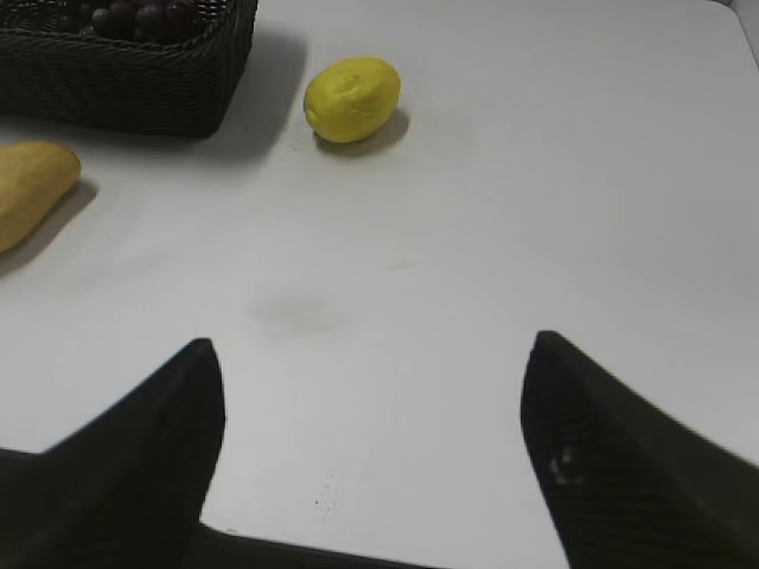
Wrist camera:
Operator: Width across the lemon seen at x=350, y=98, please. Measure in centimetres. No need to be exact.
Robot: ~7 cm
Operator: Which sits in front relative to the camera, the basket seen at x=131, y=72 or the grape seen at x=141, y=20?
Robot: the basket
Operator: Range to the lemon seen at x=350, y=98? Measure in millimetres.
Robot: ~437 mm
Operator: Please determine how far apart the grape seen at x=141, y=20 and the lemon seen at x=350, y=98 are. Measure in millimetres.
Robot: ~199 mm
